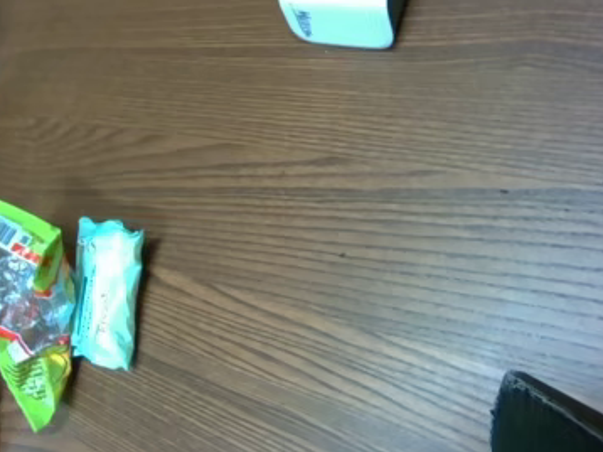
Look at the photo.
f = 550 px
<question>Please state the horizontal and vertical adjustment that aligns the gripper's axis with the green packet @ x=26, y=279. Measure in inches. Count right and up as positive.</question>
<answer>-6.9, -7.4</answer>
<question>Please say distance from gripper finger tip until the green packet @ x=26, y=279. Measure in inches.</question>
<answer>16.4</answer>
